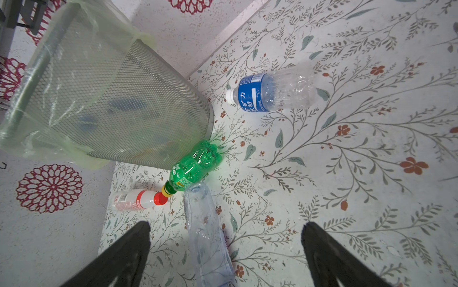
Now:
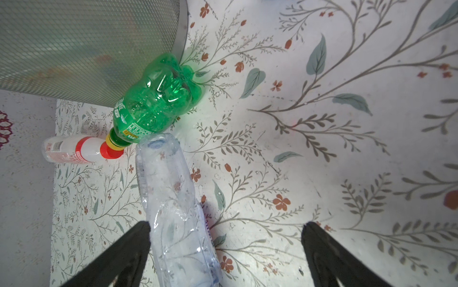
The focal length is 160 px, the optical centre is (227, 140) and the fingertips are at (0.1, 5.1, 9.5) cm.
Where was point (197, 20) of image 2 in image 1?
[219, 119]
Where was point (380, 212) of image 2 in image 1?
[317, 217]
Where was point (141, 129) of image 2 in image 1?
[187, 181]
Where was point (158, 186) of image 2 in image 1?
[193, 222]
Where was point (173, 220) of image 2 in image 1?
[202, 246]
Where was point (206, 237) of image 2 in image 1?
[225, 253]
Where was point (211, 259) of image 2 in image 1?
[229, 270]
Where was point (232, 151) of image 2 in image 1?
[240, 192]
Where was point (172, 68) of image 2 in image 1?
[207, 147]
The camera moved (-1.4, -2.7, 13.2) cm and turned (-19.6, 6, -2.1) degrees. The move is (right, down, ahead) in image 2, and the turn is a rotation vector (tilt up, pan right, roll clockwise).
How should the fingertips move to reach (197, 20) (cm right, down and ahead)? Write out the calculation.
Match in image 1: (219, 119)
Lens distortion: small, but non-square pixels can throw off triangulation
Depth by eye ≈ 22.1 cm
Right of the camera ≈ -4.1 cm
Down from the camera ≈ -15.5 cm
Offset = (right, down, depth) − fingertips = (-4.1, -15.5, 22.1) − (0.1, 5.1, 9.5) = (-4.2, -20.6, 12.6) cm
Would closing now pinch that exact spot? no
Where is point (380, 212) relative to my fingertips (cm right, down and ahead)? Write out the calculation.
Match in image 1: (317, 217)
Lens distortion: small
Without the rotation = (317, 217) rotated by (19.6, -6, 2.1) degrees = (287, 157)
Disparity in x = 287 − 380 = -93 px
Pixels from centre = 287 − 227 = 60 px
Depth = (focal length × move right − pixels from centre × move ahead) ÷ disparity = (160 × (-1.4) − 60 × 13.2) ÷ (-93) = (-224 − 792) ÷ (-93) = -1016 ÷ (-93) = 10.9 cm
Right of the camera ≈ 10.5 cm
Down from the camera ≈ 4.6 cm
Offset = (right, down, depth) − fingertips = (10.5, 4.6, 10.9) − (0.1, 5.1, 9.5) = (10.4, -0.5, 1.4) cm
Would closing now pinch that exact spot? no
